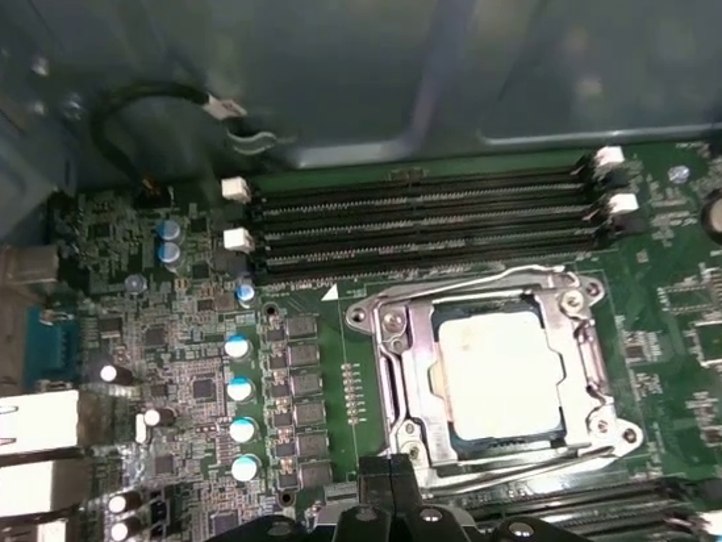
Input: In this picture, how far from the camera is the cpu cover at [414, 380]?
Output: Estimated at 187 millimeters.
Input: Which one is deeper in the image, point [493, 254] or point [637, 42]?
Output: Point [493, 254], by depth.
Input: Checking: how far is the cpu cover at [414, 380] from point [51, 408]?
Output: ~116 millimeters
